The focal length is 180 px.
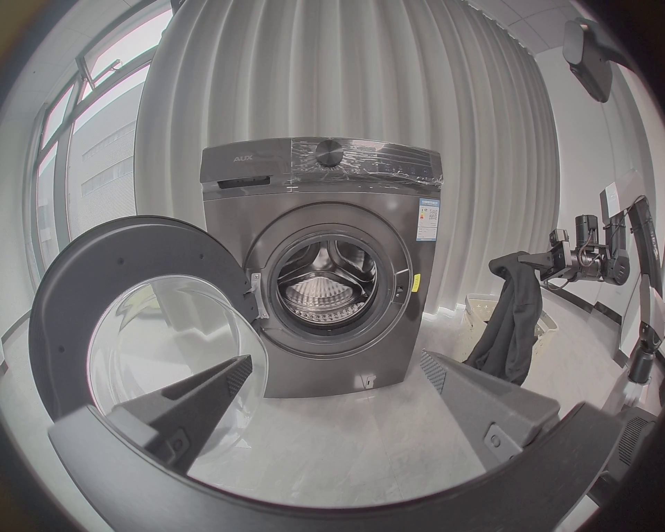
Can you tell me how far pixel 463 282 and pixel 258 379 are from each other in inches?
53.86

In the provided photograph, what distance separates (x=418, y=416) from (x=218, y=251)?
0.802 meters

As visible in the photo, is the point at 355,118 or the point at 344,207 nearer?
the point at 344,207

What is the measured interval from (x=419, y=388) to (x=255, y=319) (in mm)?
697

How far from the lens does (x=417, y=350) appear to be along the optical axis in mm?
826

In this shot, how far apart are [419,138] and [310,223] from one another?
781mm

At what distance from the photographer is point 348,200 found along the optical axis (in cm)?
38.5

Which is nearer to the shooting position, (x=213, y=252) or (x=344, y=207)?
(x=213, y=252)

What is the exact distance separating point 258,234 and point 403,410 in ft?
2.498

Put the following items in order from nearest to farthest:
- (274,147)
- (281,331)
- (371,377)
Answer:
(274,147) → (281,331) → (371,377)

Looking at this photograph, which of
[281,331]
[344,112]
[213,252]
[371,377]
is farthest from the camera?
[344,112]

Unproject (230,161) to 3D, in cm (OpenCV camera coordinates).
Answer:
(-21.8, -22.3, 31.9)

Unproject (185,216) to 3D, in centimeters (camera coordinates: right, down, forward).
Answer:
(-68.5, -23.1, 67.7)

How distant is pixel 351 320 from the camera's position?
56.5 centimetres

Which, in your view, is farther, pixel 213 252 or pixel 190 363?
pixel 213 252

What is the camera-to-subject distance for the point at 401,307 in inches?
19.79

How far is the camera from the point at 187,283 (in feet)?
0.754

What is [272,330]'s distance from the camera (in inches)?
18.98

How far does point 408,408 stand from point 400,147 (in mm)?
844

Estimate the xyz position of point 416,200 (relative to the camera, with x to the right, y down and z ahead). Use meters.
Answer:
(0.205, -0.162, 0.401)

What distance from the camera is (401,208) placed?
0.404m

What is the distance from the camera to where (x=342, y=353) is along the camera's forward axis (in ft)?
1.759

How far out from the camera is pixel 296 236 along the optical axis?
40.6 cm
